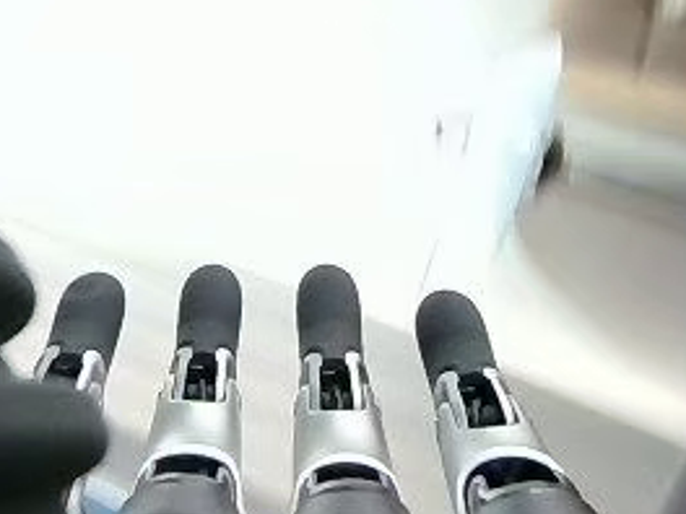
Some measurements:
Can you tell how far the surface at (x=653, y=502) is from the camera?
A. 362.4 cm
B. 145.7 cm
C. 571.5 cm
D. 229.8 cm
B
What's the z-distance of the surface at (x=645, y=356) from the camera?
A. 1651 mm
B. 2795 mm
A
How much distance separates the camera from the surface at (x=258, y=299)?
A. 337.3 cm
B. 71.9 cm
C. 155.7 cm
C
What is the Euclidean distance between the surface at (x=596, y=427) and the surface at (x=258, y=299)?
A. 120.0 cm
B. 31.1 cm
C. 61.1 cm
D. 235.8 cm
C
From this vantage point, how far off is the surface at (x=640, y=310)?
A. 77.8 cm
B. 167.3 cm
B
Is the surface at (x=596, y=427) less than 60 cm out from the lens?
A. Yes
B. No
B
